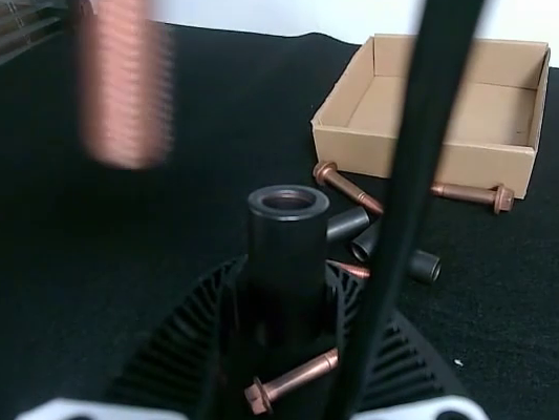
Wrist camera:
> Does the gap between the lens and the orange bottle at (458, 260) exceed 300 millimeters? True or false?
This image doesn't seem to have an orange bottle in it.
